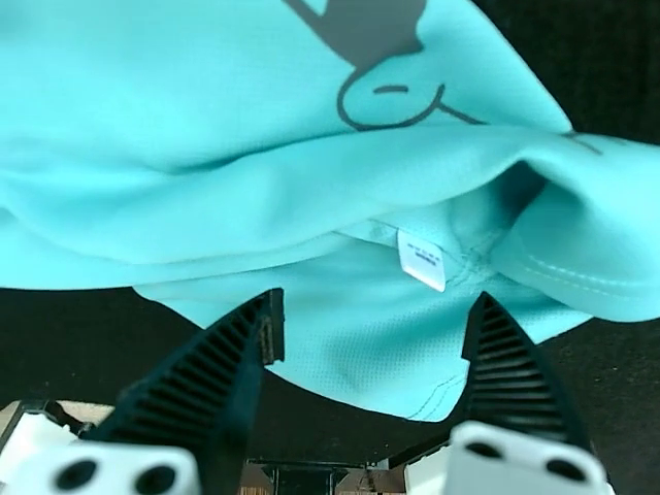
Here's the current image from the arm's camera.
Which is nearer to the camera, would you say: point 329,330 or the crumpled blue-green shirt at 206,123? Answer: the crumpled blue-green shirt at 206,123
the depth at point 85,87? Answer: 0.13 m
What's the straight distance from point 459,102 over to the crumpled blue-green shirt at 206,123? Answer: 0.07 m
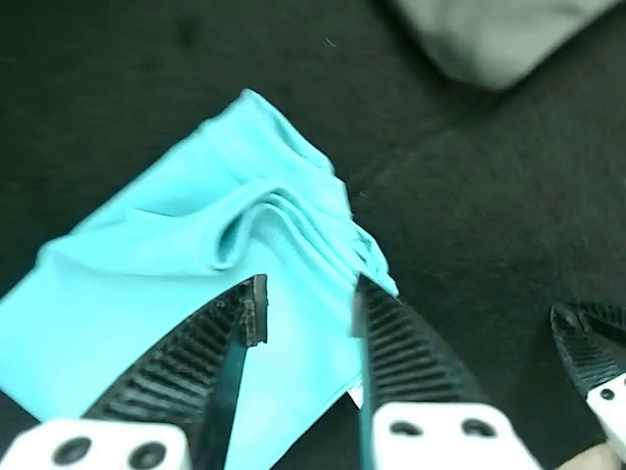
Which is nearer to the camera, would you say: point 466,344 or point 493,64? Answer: point 493,64
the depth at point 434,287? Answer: 0.21 m
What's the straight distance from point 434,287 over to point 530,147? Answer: 0.08 m
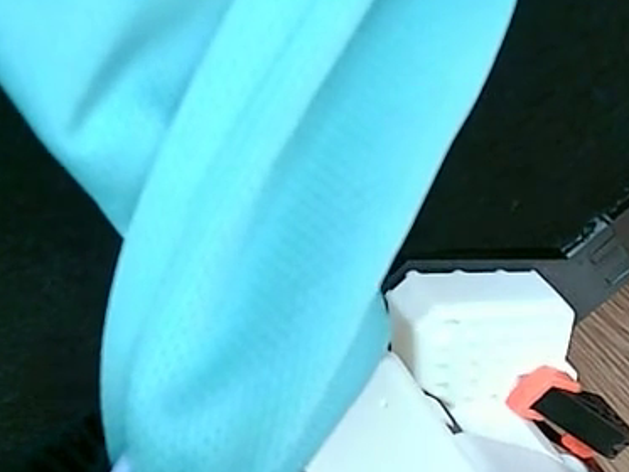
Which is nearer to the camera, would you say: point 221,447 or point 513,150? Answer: point 221,447
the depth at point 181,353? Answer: 0.10 m
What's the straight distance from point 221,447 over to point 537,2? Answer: 0.13 m
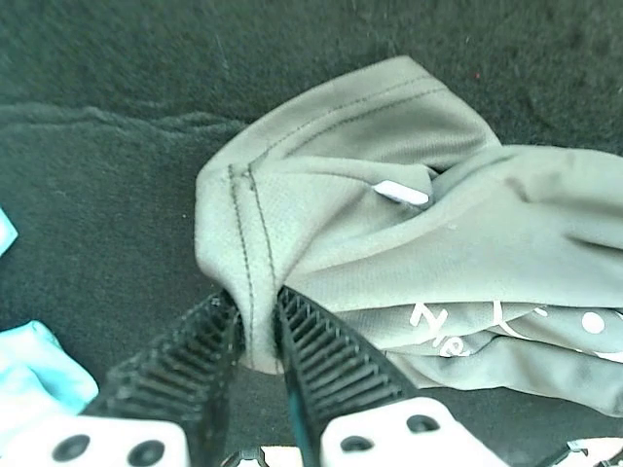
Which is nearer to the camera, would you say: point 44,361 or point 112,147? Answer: point 112,147
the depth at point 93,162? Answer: 0.19 m
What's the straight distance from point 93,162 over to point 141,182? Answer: 0.02 m
